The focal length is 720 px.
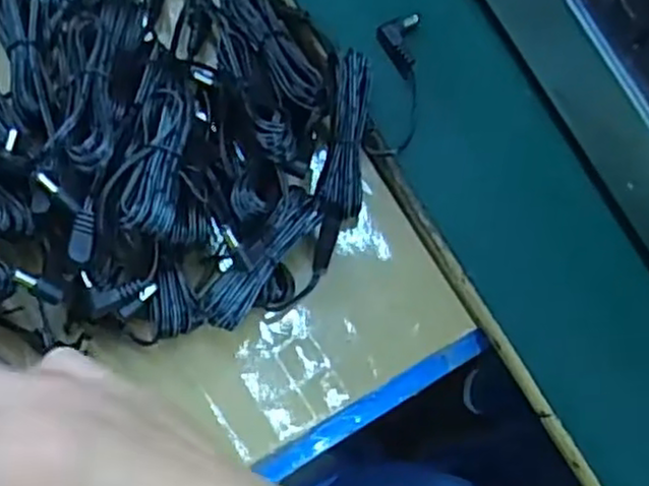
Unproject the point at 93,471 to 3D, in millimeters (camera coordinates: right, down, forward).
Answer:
(-61, 60, 181)

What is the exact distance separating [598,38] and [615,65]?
0.014 m

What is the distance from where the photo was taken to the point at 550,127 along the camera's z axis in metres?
0.377

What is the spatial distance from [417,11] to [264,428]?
0.733ft

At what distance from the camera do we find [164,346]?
35.0cm

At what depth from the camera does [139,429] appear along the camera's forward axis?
0.671 ft

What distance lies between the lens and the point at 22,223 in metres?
0.317

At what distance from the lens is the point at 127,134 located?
340 mm

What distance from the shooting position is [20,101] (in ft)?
1.154

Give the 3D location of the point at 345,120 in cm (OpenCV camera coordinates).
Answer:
(0.9, -5.5, 35.9)

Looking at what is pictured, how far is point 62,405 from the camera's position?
0.192 m

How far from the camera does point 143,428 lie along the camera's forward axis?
20.6 centimetres

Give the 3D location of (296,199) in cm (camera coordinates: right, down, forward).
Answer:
(-1.3, -1.7, 34.2)

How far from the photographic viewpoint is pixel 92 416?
0.196 meters

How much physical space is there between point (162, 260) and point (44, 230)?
0.174 feet
